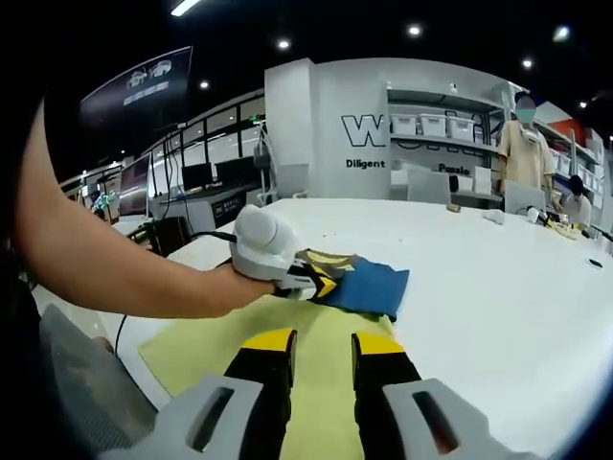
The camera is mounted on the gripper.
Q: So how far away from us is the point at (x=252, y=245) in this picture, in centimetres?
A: 20 cm
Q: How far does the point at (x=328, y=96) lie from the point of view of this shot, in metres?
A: 2.29 m
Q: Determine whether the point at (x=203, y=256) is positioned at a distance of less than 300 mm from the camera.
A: No
